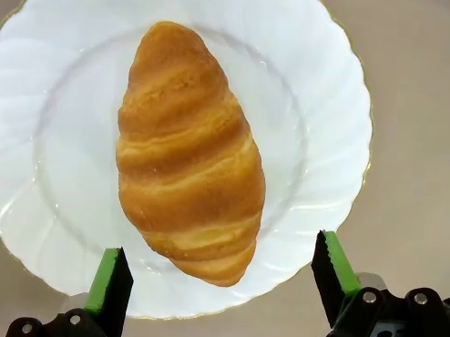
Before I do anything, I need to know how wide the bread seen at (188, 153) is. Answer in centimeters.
6.5
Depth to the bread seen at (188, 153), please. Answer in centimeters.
13.3
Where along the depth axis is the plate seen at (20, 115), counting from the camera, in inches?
5.8
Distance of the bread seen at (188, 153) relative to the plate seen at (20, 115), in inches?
3.4
